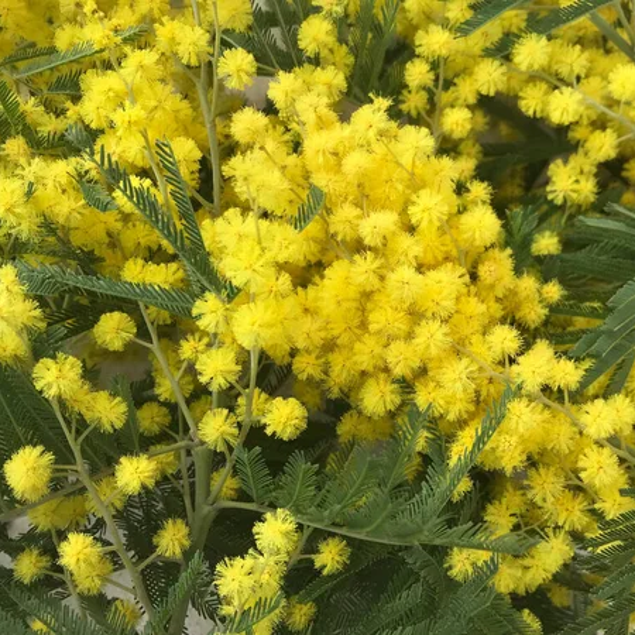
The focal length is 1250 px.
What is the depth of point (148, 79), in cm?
23.9
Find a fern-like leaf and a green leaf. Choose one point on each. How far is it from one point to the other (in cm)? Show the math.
Fern-like leaf: at (253, 473), depth ≈ 22.6 cm
Green leaf: at (105, 288), depth ≈ 22.0 cm
Gap across the image ≈ 4.2 cm
Depth gap = 22.6 - 22.0 = 0.6 cm
Total distance = sqrt(gap across the image^2 + depth gap^2) = sqrt(4.2^2 + 0.6^2) = 4.2 cm
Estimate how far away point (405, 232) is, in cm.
23.8
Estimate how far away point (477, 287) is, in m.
0.245
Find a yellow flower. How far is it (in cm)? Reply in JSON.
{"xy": [85, 562], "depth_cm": 21.8}
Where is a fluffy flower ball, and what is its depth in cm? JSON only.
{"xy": [30, 473], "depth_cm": 21.5}
